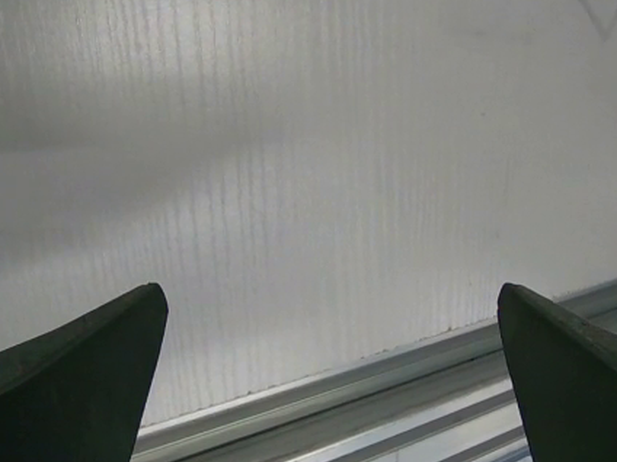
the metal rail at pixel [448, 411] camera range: 11.5in
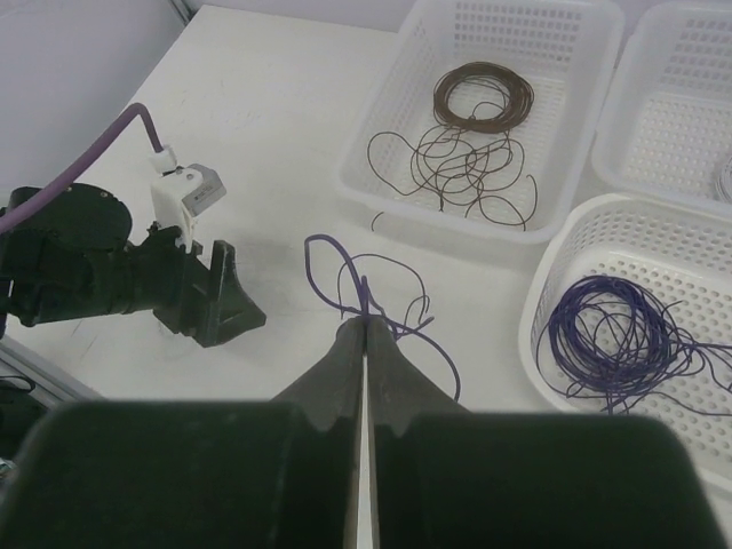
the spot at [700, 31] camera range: 20.5in
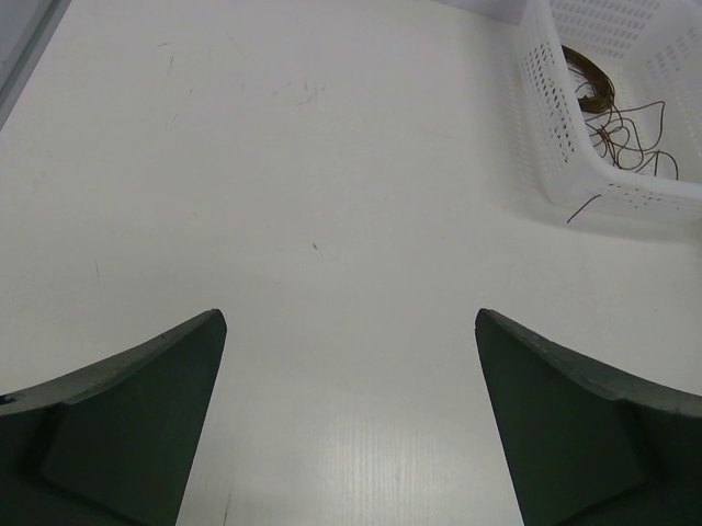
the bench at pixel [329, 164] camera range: 17.8in
